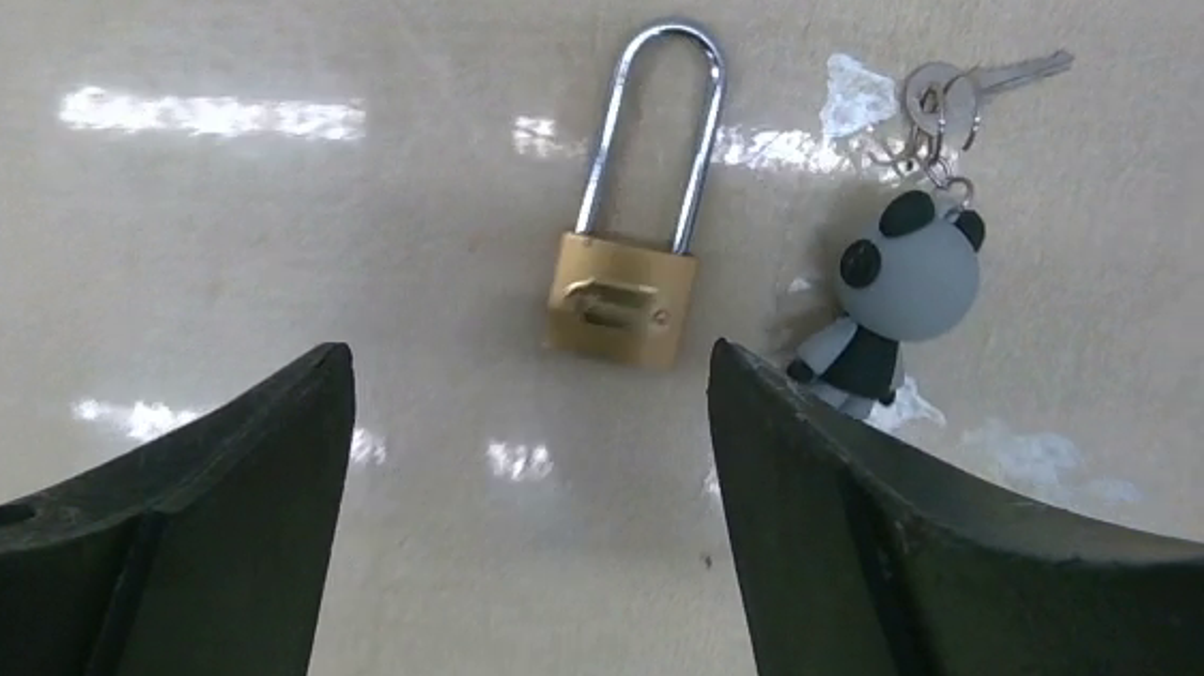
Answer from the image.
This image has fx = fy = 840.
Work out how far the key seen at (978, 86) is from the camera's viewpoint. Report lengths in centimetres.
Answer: 17.7
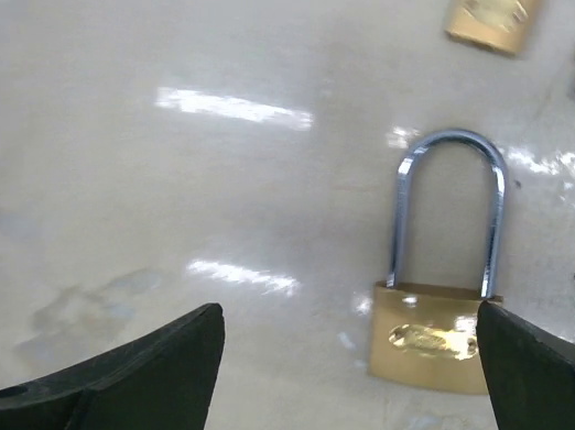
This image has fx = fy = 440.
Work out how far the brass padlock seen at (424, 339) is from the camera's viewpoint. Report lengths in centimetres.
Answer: 19.3
